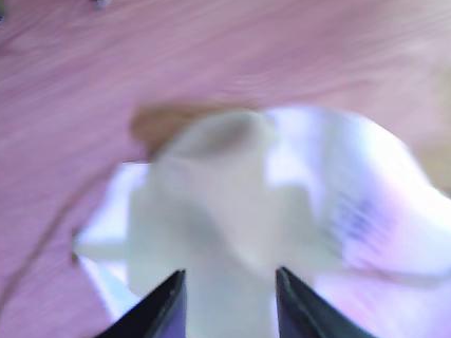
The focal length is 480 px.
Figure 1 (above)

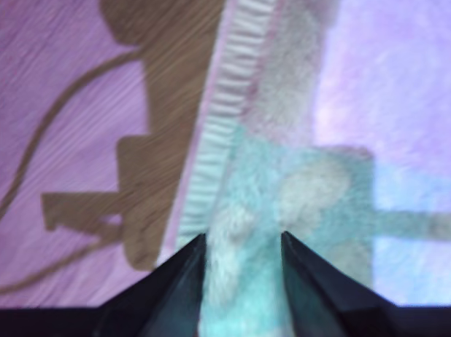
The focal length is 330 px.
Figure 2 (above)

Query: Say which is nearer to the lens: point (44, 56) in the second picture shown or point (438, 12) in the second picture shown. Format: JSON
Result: {"answer": "point (438, 12) in the second picture shown"}
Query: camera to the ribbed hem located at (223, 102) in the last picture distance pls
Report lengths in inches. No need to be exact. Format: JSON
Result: {"answer_in": 6}
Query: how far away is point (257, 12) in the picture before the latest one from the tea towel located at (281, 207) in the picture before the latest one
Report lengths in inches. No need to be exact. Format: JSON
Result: {"answer_in": 6}
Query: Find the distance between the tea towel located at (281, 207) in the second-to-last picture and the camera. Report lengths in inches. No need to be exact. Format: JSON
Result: {"answer_in": 12}
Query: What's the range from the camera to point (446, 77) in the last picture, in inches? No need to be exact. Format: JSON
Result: {"answer_in": 5}
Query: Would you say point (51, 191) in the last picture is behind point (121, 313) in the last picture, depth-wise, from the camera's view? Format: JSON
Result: {"answer": true}
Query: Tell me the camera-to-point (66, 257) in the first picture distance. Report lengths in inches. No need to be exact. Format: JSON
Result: {"answer_in": 13}
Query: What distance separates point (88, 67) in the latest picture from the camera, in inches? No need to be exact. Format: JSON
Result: {"answer_in": 6}
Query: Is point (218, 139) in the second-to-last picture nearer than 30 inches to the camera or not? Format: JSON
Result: {"answer": true}
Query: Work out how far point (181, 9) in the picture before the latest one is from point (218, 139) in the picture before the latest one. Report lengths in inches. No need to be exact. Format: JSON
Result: {"answer_in": 4}
